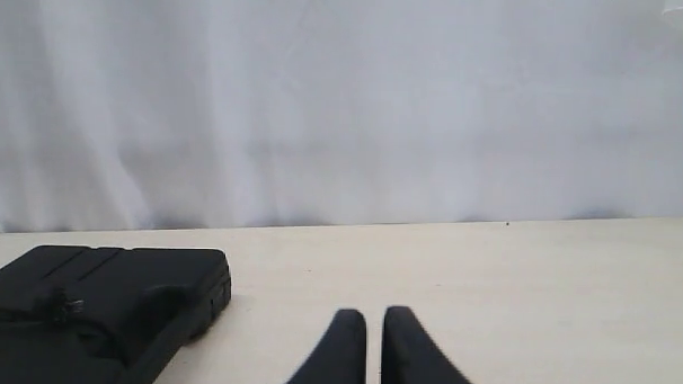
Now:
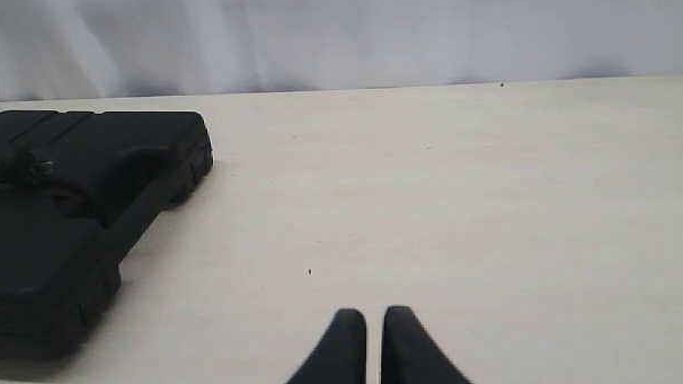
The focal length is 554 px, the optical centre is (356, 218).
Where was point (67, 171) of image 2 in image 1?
[95, 309]
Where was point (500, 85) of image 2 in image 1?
[506, 223]
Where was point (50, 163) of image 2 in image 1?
[80, 302]
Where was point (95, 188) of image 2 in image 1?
[120, 327]
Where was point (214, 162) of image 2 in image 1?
[232, 296]
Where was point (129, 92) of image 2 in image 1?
[155, 225]
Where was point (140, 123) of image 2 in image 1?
[166, 260]
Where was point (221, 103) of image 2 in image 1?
[242, 236]
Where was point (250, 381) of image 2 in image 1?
out of view
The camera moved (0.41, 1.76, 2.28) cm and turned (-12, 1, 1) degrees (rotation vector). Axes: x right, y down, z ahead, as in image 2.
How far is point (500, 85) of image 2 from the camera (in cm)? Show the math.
Same point in image 1: (506, 223)
Lens distortion: small
With the camera's turn undone = (506, 223) rotated by (12, -1, -1) degrees = (498, 103)
Parallax in y = 103 - 85 = 18 px
Pixels from centre = 103 - 218 = -115 px
Depth = (focal length * move down - pixels from centre * move ahead) / parallax = (554 * 1.76 - (-115) * 2.28) / 18 = (975.04 - (-262.2)) / 18 = 1237.24 / 18 = 68.7 cm
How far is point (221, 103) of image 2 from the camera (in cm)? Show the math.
Same point in image 1: (242, 236)
Lens distortion: small
With the camera's turn undone = (242, 236) rotated by (12, -1, -1) degrees = (229, 121)
Parallax in y = 121 - 103 = 18 px
Pixels from centre = 121 - 218 = -97 px
Depth = (focal length * move down - pixels from centre * move ahead) / parallax = (554 * 1.76 - (-97) * 2.28) / 18 = (975.04 - (-221.16)) / 18 = 1196.2 / 18 = 66.5 cm
